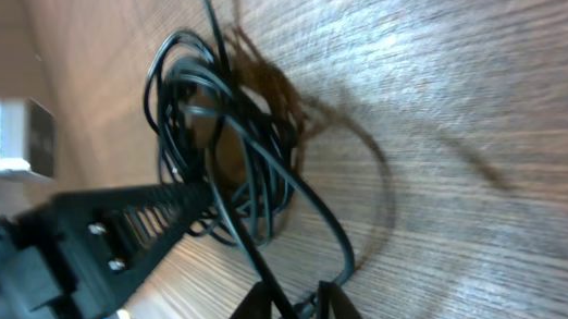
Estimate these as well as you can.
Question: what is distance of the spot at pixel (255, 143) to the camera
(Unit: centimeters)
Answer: Roughly 15.4 centimeters from the viewpoint.

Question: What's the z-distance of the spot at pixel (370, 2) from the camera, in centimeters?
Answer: Depth: 10.9 centimeters.

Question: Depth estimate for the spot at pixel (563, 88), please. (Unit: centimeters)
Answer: Around 7.6 centimeters.

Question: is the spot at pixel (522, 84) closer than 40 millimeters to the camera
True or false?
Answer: False

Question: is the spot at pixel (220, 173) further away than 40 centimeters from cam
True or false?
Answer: False

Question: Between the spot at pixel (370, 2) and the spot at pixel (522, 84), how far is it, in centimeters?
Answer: Roughly 5.1 centimeters in a straight line.

